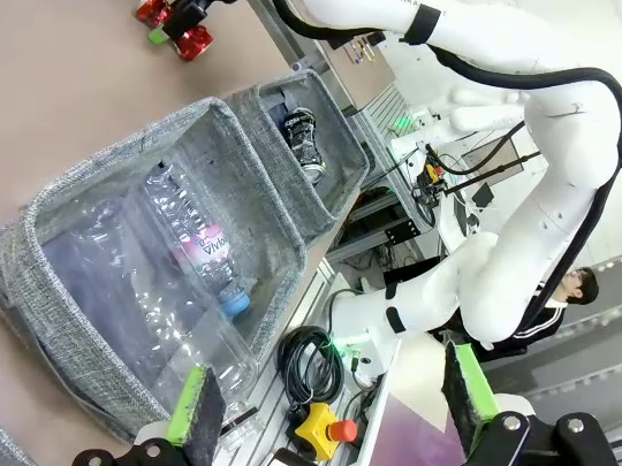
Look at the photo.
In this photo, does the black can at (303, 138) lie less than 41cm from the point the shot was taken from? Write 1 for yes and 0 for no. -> 0
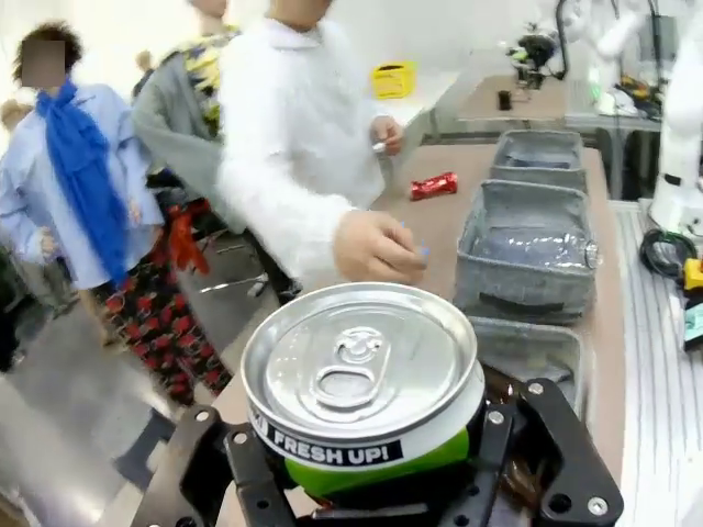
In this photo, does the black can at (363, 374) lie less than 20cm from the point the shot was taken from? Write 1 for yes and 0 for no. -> 1
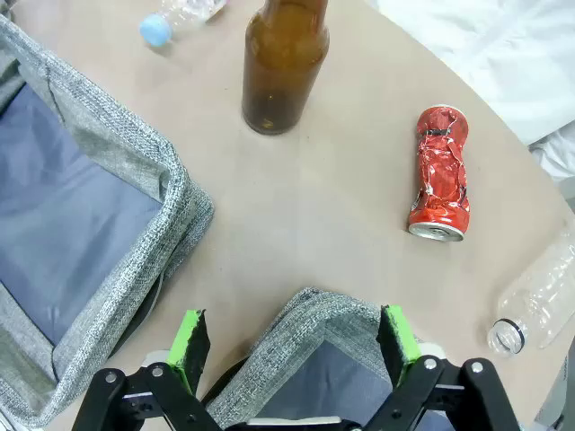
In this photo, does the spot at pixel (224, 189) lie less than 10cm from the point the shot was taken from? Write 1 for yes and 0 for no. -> 0
